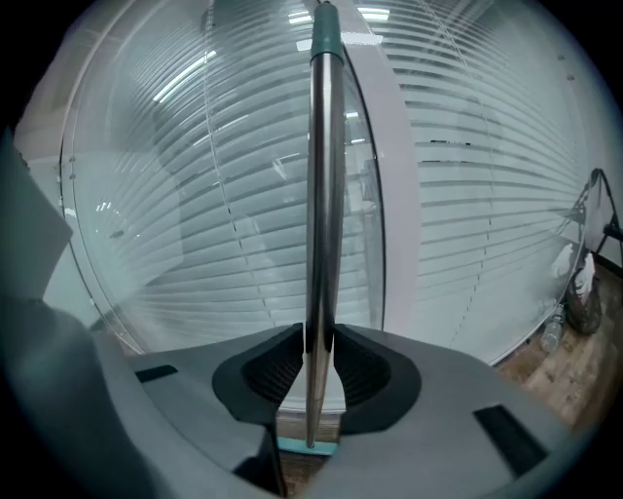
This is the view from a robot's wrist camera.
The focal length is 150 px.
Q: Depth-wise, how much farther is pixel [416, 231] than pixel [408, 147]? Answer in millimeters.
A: Roughly 31 mm.
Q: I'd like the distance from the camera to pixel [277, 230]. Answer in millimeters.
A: Estimated at 160 mm.
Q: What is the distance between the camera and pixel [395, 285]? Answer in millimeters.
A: It's roughly 166 mm from the lens.
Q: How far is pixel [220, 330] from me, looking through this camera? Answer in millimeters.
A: Estimated at 233 mm.
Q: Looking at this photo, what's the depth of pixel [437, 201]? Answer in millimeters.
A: It's 127 mm away.
